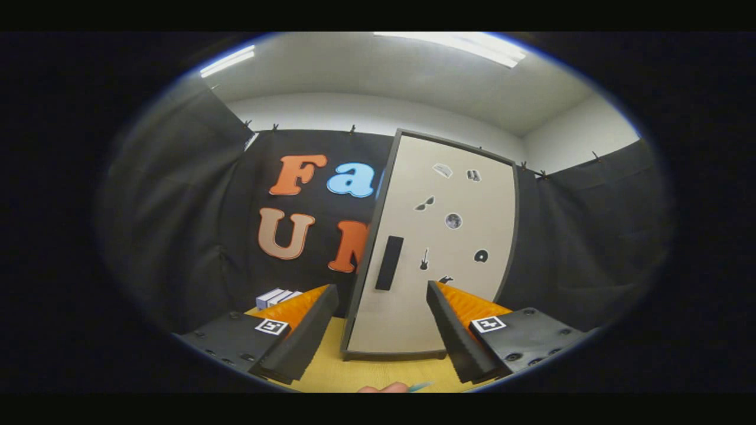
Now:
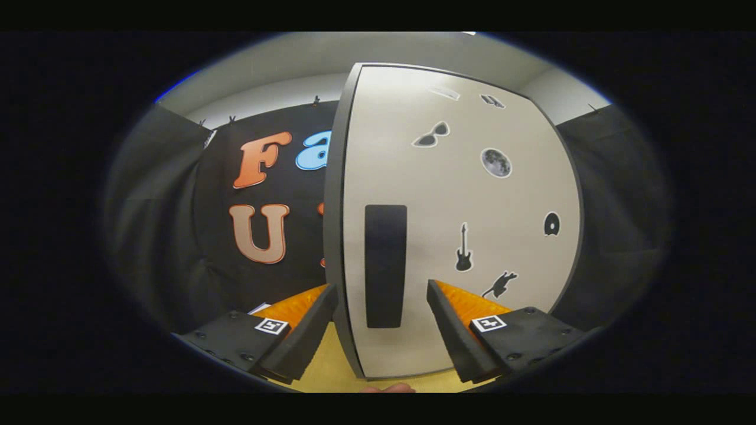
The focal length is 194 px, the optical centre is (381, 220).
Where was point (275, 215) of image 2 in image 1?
[302, 223]
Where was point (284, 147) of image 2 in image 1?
[319, 169]
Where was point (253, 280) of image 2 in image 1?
[261, 270]
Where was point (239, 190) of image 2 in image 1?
[274, 196]
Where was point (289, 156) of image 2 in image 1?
[322, 178]
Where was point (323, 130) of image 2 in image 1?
[354, 161]
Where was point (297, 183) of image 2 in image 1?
[325, 202]
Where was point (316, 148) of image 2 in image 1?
[345, 176]
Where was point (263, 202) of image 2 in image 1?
[294, 210]
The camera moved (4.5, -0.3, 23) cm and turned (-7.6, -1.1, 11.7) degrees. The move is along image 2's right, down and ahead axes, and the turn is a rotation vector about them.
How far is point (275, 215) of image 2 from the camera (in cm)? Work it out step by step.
Match in image 1: (302, 223)
Lens distortion: too large to triangulate
Depth ≈ 74.5 cm
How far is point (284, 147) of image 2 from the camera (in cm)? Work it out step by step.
Match in image 1: (319, 169)
Lens distortion: too large to triangulate
Depth ≈ 76.7 cm
